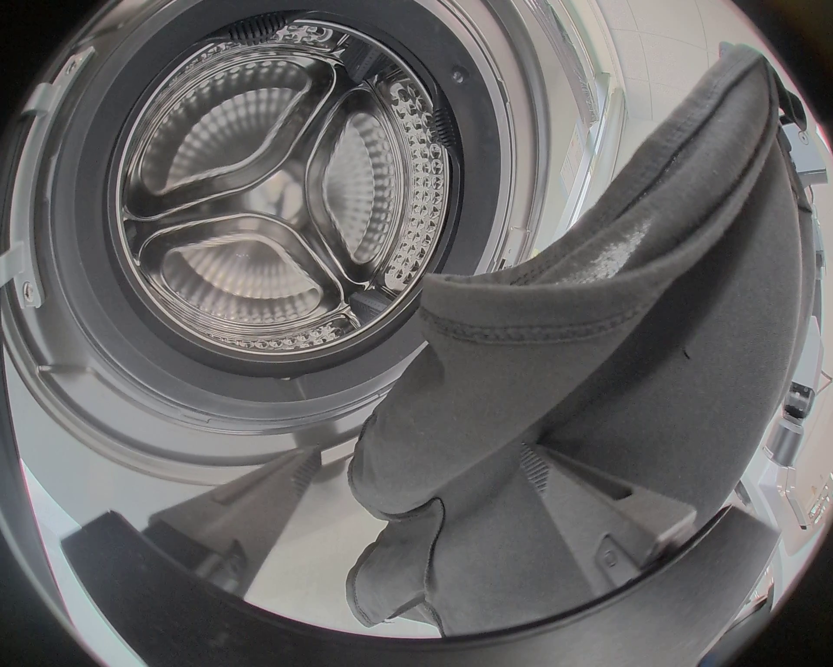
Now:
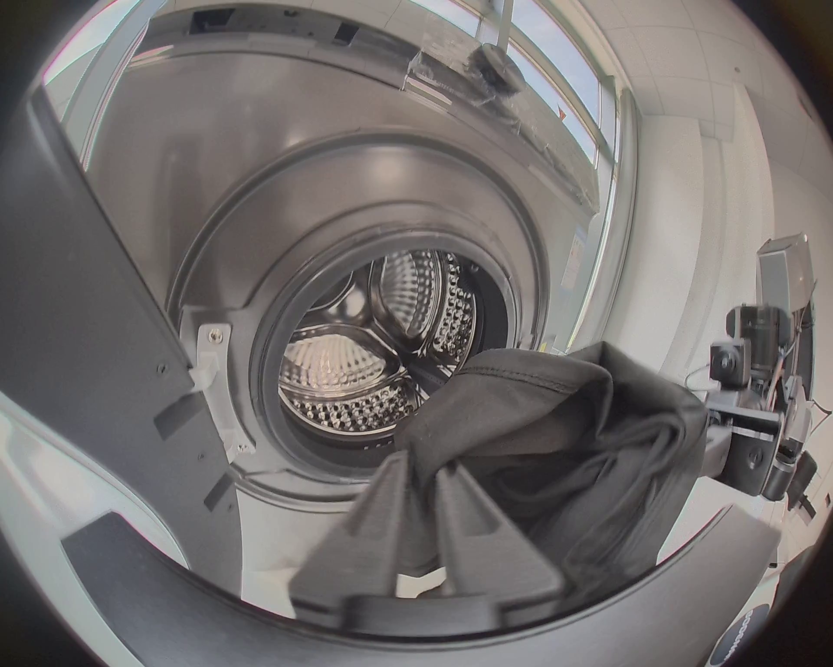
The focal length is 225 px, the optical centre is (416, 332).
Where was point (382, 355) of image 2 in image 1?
[318, 281]
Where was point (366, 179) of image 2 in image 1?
out of view
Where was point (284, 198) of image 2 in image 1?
out of view
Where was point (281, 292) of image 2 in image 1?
moved
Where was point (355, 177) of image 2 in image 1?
out of view
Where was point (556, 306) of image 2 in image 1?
[553, 205]
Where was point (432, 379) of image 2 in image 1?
[381, 308]
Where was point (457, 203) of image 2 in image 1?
out of view
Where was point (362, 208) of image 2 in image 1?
out of view
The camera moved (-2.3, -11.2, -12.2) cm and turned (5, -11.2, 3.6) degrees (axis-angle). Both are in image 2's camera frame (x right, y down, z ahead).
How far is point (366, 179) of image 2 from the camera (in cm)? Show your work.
In image 1: out of view, so can't triangulate
Estimated depth ≈ 14.0 cm
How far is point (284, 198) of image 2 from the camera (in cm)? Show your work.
In image 1: out of view, so can't triangulate
Estimated depth ≈ 11.9 cm
